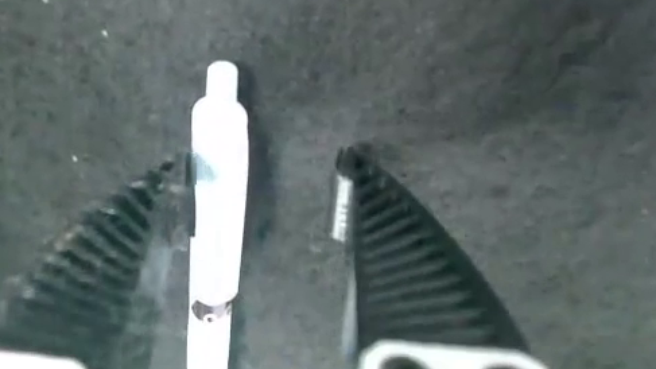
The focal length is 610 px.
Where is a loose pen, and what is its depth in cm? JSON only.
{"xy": [220, 206], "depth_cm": 13.1}
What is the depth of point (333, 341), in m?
0.17
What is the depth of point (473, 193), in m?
0.13
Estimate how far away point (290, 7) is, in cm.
11.1
